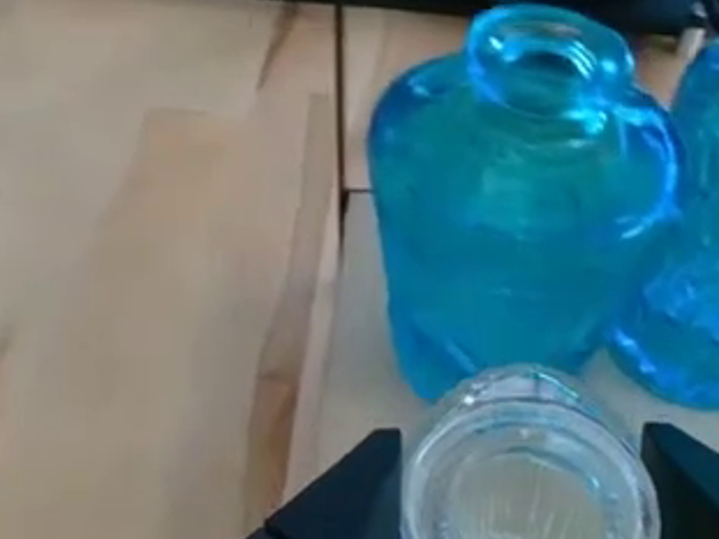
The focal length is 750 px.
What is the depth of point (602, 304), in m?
0.172
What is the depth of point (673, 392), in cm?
21.5
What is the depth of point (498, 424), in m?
0.108
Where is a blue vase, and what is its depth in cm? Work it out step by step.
Pixel: (521, 137)
Opposite edges: (378, 214), (676, 175)
Size in the image = sqrt((676 - 378)^2 + (214 - 175)^2) = 301 px
True size: about 6.5 cm
Depth = focal length * true size / size in the image = 750 * 6.5 / 301 = 16.2 cm
